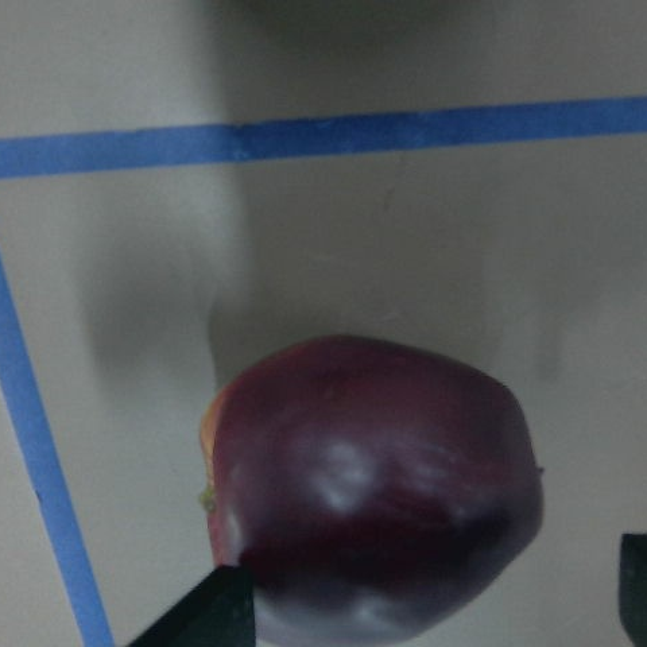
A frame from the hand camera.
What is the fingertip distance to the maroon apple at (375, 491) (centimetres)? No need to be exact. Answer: Approximately 4 centimetres.
